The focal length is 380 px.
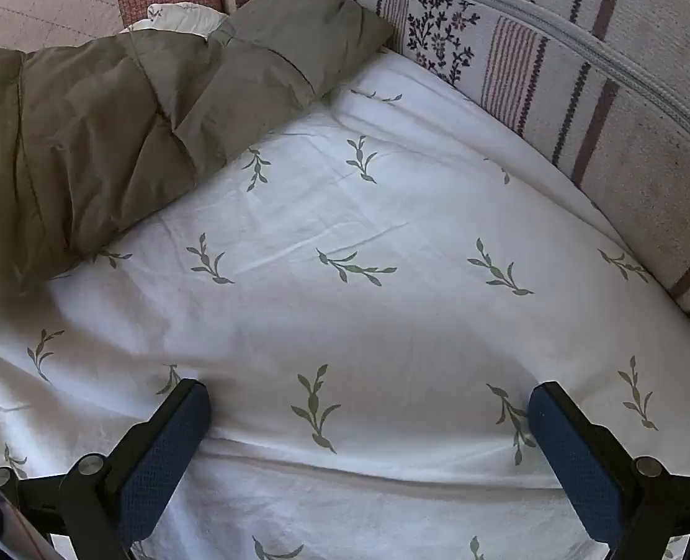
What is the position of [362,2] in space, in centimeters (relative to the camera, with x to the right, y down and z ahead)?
(0.9, -19.6, 21.8)

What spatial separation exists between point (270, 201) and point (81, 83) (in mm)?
120

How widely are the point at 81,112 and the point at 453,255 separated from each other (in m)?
0.176

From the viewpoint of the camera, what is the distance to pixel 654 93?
9.7 centimetres

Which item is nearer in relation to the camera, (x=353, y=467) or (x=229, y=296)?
(x=353, y=467)

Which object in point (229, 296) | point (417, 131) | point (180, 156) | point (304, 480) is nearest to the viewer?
point (304, 480)

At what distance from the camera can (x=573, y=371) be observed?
0.116 meters

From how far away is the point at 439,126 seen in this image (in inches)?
7.32

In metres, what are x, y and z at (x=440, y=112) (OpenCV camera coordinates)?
(0.051, -0.091, 0.189)

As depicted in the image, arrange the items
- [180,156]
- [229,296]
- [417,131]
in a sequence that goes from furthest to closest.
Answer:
[417,131], [180,156], [229,296]

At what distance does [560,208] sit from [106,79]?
0.754 ft

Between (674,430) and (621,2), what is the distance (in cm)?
16.9

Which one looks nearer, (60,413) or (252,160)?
(60,413)

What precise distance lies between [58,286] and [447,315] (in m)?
0.164

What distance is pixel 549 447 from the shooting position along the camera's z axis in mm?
91

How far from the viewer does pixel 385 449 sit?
4.16 inches

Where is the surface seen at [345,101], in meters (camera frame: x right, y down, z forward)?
(-0.001, -0.100, 0.198)

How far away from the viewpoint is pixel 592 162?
13.6 centimetres

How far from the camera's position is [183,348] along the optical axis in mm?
123

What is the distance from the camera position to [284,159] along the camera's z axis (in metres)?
0.176

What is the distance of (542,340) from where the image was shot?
123 mm

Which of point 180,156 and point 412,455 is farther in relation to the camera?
point 180,156

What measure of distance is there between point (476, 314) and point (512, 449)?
50 mm
